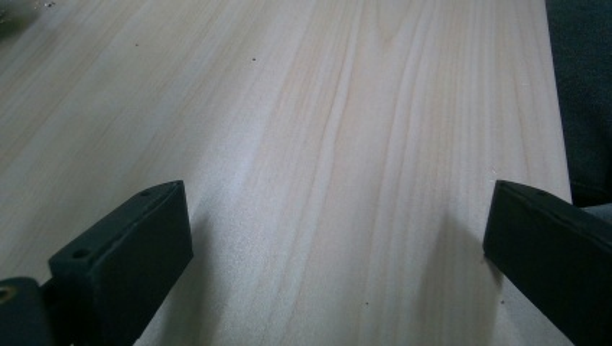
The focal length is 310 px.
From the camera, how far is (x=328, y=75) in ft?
0.43

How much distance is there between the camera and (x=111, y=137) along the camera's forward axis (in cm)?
11.6

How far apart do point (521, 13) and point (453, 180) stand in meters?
0.11

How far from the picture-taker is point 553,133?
12.0cm

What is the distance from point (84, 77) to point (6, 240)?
69 mm

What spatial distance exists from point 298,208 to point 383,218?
28 millimetres

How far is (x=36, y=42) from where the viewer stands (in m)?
0.14

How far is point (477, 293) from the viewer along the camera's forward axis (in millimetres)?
93

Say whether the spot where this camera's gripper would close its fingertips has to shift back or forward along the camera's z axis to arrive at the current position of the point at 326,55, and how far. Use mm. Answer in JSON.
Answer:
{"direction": "forward", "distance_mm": 24}

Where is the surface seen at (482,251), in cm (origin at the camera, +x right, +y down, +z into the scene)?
(5.6, 2.5, 9.9)

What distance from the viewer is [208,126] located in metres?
0.12

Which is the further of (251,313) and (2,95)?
(2,95)

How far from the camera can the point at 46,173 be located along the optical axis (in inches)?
4.28

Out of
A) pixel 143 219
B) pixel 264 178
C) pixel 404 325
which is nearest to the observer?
pixel 143 219

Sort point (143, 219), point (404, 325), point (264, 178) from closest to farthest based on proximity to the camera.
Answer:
point (143, 219), point (404, 325), point (264, 178)

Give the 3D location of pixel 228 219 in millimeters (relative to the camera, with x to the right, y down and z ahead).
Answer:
(-25, 15, 102)

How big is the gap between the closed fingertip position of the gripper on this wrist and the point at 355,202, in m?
0.01

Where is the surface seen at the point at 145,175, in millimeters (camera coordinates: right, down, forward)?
(-56, 1, 109)

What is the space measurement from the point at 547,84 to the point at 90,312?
6.70 inches

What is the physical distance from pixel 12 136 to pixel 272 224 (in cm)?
10.4

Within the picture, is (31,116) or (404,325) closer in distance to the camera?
(404,325)

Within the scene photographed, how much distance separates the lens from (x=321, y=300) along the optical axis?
0.09m

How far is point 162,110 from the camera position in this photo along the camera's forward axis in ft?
0.40

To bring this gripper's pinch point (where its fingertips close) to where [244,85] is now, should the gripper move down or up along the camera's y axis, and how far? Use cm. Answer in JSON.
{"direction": "up", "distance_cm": 4.3}

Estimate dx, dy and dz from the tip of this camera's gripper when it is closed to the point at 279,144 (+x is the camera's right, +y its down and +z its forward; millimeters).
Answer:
(-19, -18, 2)

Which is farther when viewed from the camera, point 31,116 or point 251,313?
point 31,116

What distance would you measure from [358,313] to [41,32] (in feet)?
0.58
